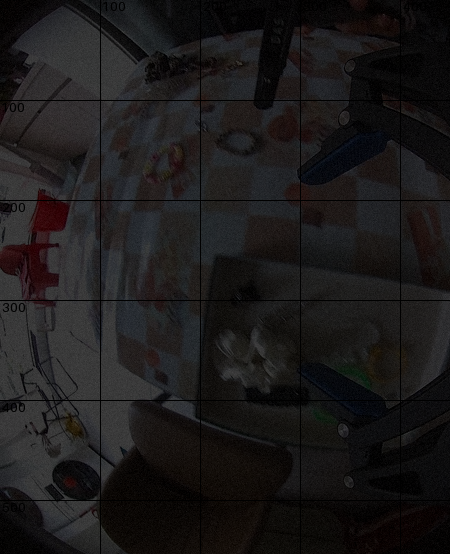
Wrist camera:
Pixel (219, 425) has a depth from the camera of 220 mm.
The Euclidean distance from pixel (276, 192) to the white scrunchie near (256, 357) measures 189 mm.
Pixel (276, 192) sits 239 mm from the camera.
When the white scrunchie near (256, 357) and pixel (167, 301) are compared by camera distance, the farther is pixel (167, 301).
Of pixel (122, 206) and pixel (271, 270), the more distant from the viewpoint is pixel (122, 206).
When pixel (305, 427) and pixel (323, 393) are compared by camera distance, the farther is pixel (305, 427).
